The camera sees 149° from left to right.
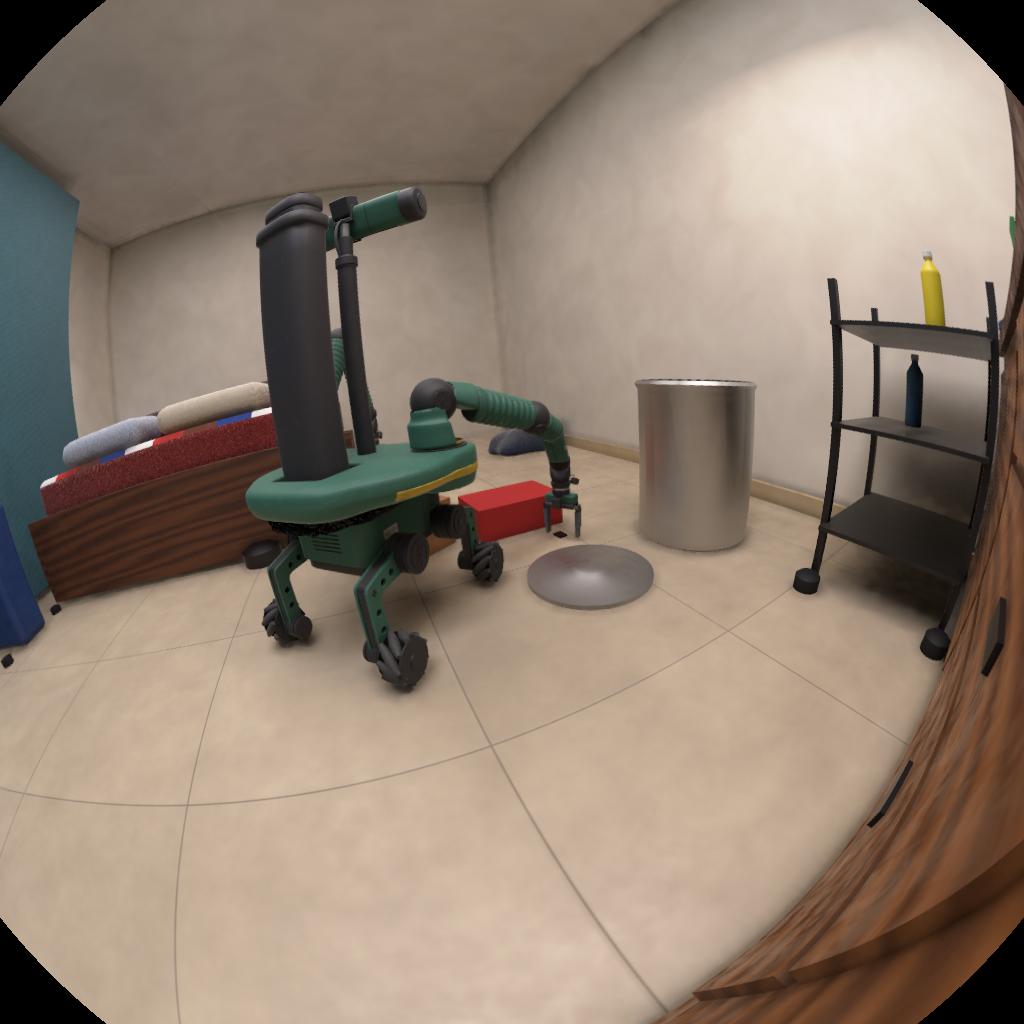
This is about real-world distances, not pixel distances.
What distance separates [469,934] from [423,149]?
178.86 inches

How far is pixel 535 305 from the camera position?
3211mm

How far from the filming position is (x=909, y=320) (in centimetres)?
75.5

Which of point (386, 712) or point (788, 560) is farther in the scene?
point (788, 560)

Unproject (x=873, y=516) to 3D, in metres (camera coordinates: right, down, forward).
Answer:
(1.089, 0.014, 0.833)

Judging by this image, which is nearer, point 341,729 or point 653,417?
point 341,729

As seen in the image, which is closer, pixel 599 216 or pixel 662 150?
pixel 662 150

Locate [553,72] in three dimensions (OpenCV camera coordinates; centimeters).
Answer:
(29.6, -313.8, 152.2)

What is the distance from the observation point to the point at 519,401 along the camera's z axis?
0.979 m

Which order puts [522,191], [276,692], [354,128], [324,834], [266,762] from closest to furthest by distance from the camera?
[324,834] → [266,762] → [276,692] → [354,128] → [522,191]

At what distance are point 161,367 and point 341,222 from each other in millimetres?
3753

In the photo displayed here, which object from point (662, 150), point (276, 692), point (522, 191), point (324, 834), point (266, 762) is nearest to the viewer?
point (324, 834)

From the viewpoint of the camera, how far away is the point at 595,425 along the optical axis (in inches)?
112.15

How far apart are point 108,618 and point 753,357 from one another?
119.82 inches

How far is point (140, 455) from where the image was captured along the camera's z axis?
116.6cm

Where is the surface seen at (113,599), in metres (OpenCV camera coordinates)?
(-1.817, 0.399, 1.102)

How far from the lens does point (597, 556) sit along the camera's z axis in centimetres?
121.5

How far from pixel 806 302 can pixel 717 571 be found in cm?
120.7

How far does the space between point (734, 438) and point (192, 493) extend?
6.682 feet

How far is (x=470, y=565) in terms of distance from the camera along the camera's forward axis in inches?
45.47

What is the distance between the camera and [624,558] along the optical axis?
46.77 inches

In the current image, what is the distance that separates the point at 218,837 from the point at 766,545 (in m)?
1.651

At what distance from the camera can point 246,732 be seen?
1.951ft
